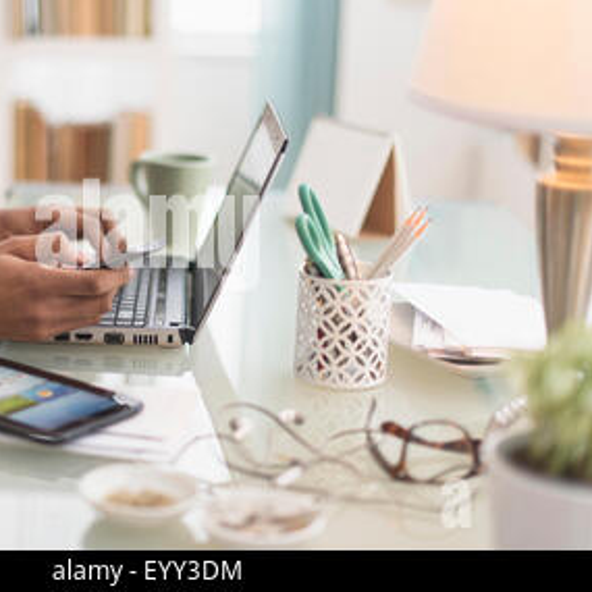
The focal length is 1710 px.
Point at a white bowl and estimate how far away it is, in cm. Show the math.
Position in the image: (262, 518)
Endpoints: (204, 516), (325, 520)
Apparent size = √((325 − 204)² + (520 − 516)²) = 121 px
Actual size ≈ 8.5 cm
Distance = focal length × actual size / apparent size = 1710 × 8.5 / 121 = 120.1 cm
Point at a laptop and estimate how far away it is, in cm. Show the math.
Position in the image: (200, 279)
Endpoints: (125, 345), (287, 138)
Apparent size = √((287 − 125)² + (345 − 138)²) = 263 px
Actual size ≈ 25.6 cm
Distance = focal length × actual size / apparent size = 1710 × 25.6 / 263 = 166.4 cm
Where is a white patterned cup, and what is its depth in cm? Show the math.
Position in the image: (343, 331)
Endpoints: (337, 281), (347, 389)
Apparent size = √((347 − 337)² + (389 − 281)²) = 108 px
Actual size ≈ 9.2 cm
Distance = focal length × actual size / apparent size = 1710 × 9.2 / 108 = 145.7 cm
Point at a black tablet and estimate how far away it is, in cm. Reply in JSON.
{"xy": [21, 399], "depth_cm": 139.4}
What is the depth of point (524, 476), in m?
1.098
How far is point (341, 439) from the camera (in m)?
1.359
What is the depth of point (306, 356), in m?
1.479
